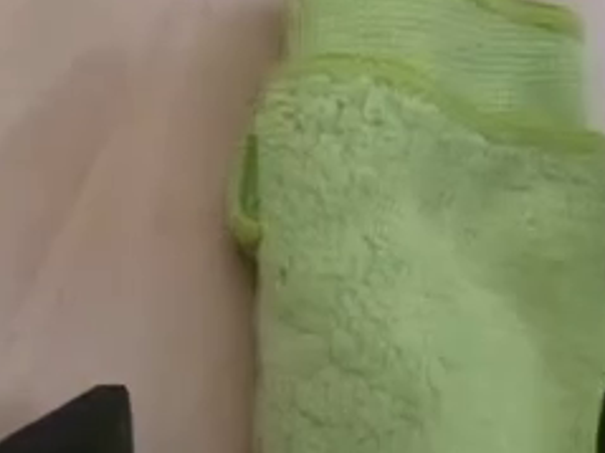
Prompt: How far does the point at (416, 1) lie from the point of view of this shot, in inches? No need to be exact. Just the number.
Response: 6

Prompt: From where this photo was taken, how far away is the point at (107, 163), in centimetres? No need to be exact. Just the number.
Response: 13

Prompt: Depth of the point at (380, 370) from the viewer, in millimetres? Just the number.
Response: 134

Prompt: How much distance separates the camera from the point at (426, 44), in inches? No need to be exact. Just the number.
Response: 6

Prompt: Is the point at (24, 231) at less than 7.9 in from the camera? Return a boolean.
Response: true

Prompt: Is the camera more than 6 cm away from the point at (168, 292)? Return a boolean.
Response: true

